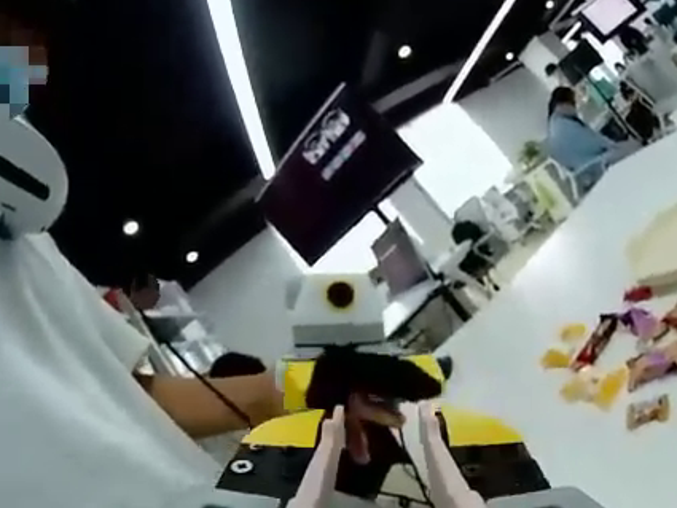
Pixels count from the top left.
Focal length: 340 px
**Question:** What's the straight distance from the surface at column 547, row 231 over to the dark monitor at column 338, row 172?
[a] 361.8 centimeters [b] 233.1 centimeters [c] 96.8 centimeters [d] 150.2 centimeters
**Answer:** a

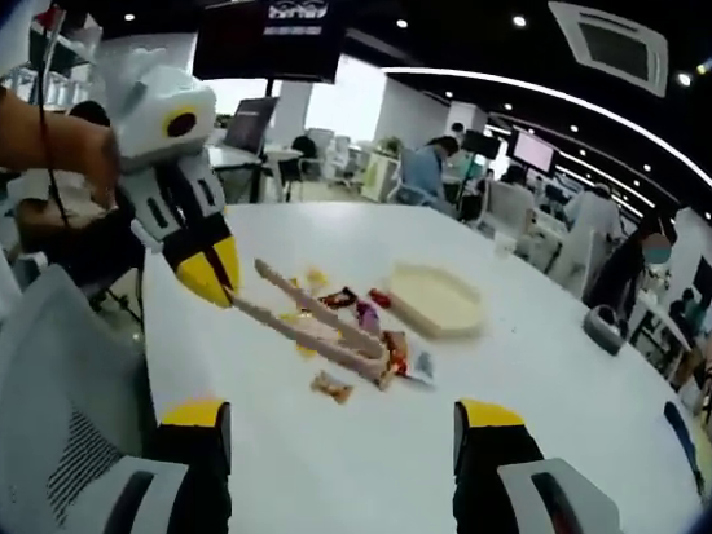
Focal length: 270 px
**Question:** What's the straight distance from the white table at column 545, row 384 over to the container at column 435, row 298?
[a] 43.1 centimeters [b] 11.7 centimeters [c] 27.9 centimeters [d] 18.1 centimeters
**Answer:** c

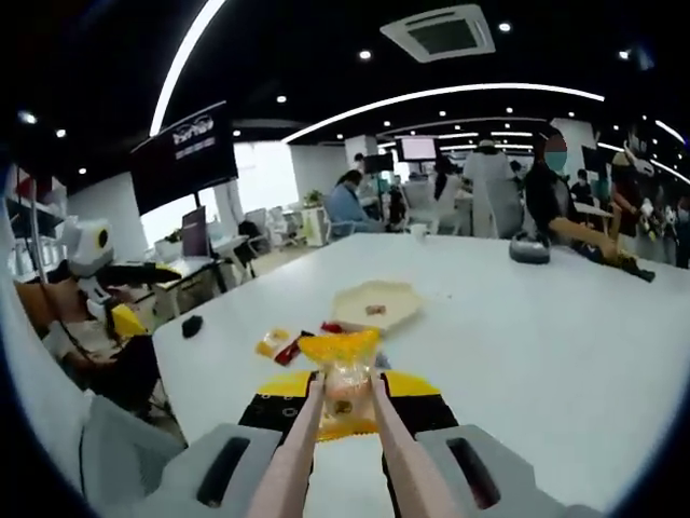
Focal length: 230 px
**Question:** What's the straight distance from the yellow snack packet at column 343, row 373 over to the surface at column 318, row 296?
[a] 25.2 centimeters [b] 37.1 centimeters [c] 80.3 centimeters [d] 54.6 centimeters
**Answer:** d

